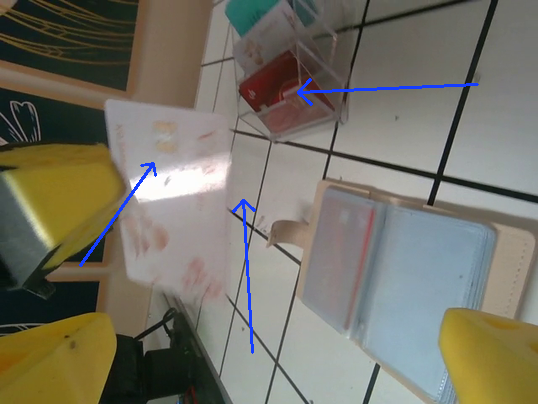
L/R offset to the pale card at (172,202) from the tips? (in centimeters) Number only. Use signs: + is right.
-4.1

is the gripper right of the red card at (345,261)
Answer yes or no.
No

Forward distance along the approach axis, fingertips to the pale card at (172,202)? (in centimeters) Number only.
5.3

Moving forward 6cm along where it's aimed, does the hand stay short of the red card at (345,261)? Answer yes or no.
Yes

